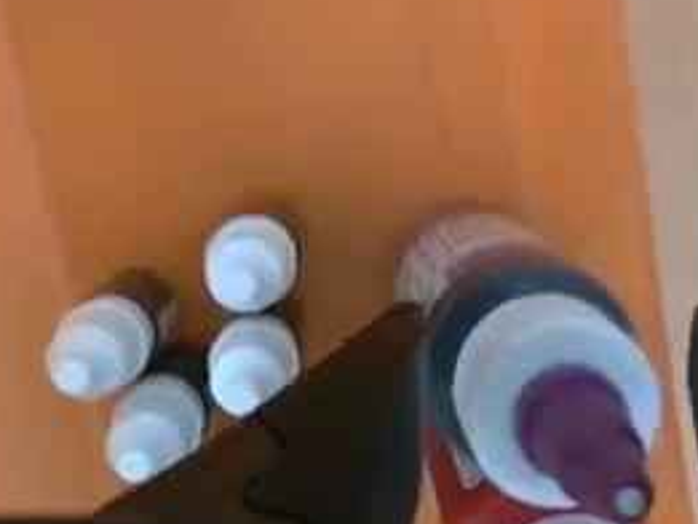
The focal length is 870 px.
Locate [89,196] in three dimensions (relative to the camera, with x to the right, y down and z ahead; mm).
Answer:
(-57, -15, 204)

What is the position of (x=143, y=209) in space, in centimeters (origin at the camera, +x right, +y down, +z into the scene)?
(-4.6, -1.2, 20.5)

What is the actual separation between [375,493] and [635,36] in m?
0.153

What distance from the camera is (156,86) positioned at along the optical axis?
200mm

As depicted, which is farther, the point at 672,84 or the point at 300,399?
the point at 672,84

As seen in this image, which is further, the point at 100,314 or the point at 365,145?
the point at 365,145

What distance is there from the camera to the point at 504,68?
200mm

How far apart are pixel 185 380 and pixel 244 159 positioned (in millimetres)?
52

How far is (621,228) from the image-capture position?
8.14 inches

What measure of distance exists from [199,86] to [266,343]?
0.061 metres

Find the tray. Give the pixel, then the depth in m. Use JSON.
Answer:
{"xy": [239, 12], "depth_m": 0.197}

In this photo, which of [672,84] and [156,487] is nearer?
[156,487]

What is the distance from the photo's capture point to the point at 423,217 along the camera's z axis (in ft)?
0.675

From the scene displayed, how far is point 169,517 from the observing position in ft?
0.205

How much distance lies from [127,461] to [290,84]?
0.087 m

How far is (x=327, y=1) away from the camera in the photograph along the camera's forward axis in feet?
0.646

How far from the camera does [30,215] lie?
20.5cm

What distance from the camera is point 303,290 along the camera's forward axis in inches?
8.23
